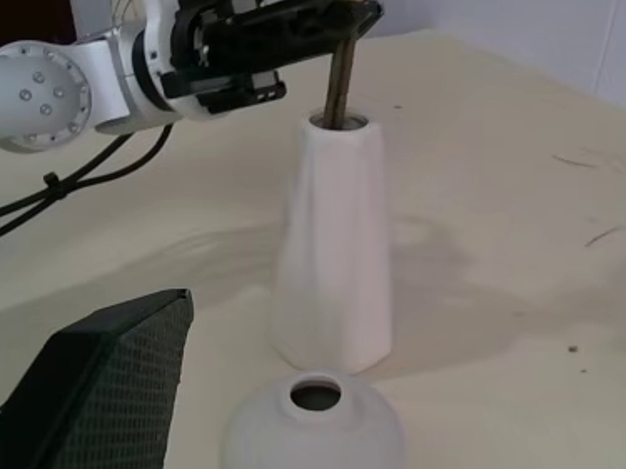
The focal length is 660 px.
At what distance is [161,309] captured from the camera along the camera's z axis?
0.09 meters

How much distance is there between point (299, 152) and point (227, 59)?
0.06 m

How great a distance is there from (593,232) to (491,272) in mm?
118

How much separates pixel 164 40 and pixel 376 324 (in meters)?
0.19

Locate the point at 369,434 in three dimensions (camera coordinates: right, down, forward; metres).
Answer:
(0.021, 0.072, 0.235)

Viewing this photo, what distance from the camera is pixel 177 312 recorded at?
0.313ft

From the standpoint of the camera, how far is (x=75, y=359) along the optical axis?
73 millimetres

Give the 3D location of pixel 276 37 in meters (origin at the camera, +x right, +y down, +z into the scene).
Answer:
(-0.017, -0.094, 0.321)

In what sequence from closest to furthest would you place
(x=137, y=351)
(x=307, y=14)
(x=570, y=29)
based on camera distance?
(x=137, y=351), (x=307, y=14), (x=570, y=29)

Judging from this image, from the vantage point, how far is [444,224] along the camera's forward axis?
53.2 cm

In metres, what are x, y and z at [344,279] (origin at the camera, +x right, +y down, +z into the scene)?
(0.017, 0.024, 0.354)

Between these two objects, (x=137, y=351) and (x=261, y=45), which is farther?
(x=261, y=45)

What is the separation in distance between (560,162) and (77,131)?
0.46 meters

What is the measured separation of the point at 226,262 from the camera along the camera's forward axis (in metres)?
0.48

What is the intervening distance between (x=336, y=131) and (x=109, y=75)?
0.14 m

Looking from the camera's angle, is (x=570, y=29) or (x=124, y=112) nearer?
(x=124, y=112)

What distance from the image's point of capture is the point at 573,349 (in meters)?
0.40

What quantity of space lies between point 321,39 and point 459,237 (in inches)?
9.79

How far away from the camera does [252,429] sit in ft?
0.78

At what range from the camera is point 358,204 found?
34.0cm

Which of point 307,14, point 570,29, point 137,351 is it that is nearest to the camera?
point 137,351

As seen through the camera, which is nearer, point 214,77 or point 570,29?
point 214,77

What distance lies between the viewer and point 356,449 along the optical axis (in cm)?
23.2
